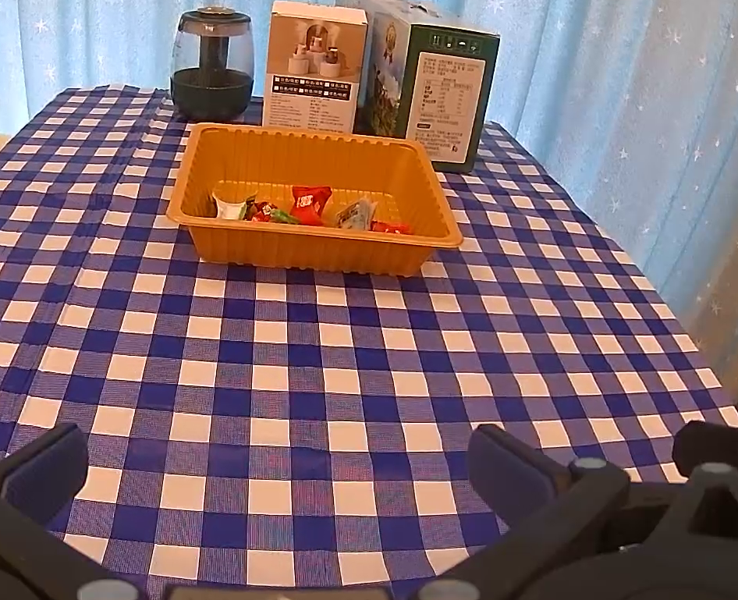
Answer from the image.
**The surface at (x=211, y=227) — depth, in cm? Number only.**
49.4

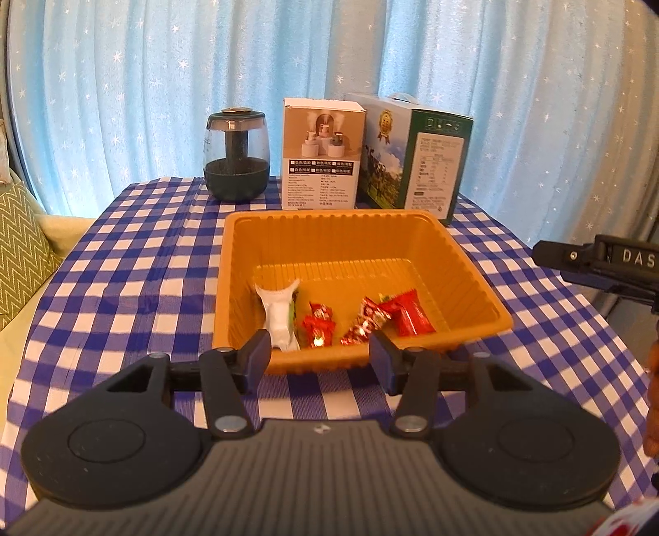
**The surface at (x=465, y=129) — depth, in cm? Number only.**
43.1

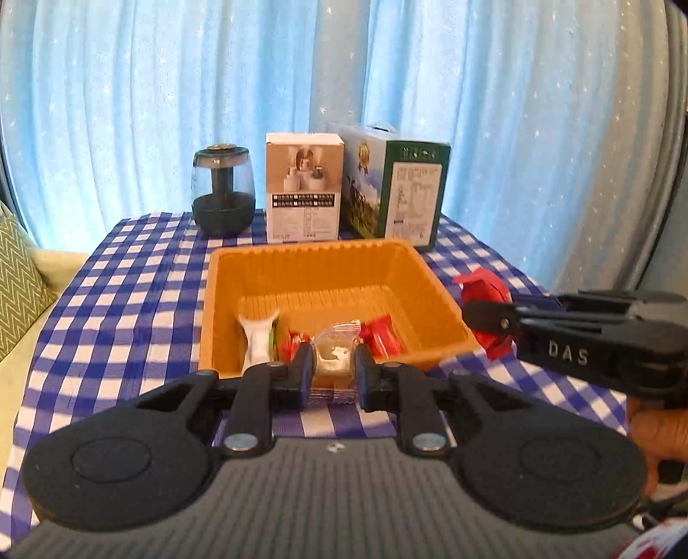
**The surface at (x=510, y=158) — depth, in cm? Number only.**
79.3

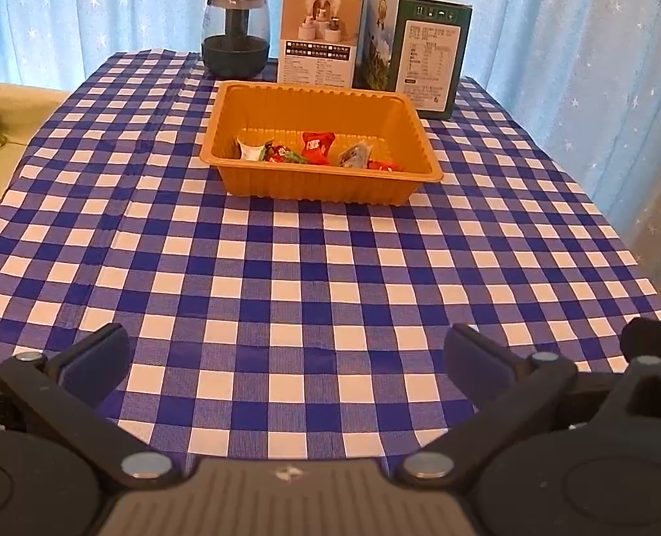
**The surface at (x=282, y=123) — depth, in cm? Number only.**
66.9

